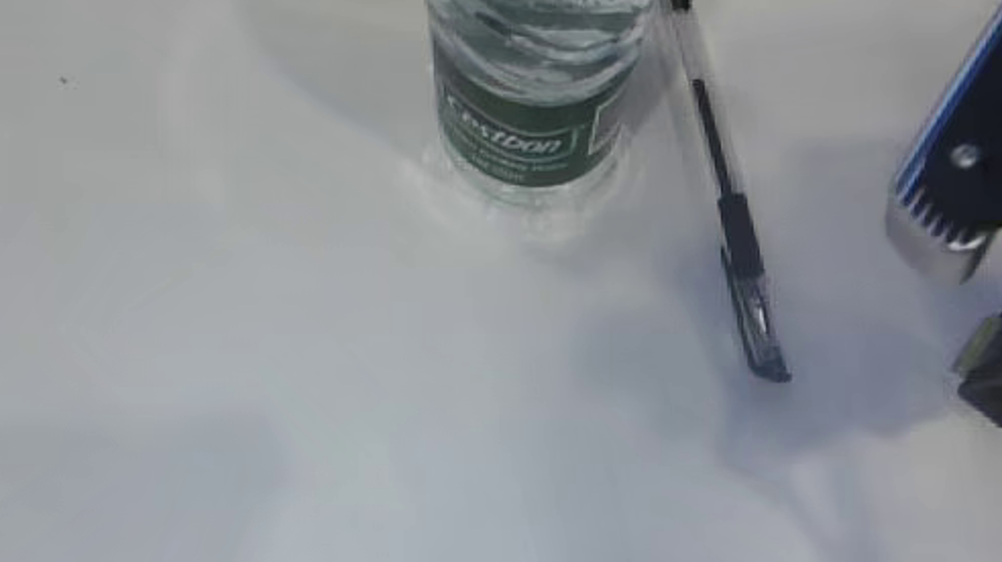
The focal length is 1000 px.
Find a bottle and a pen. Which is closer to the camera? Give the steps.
Bottle: pixel (538, 23), depth ≈ 24.0 cm
Pen: pixel (742, 257), depth ≈ 34.6 cm
Compare the depths: 24.0 < 34.6
Closer to the camera: bottle
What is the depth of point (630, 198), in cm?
35.0
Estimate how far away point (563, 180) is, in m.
0.32
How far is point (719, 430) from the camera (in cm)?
33.7
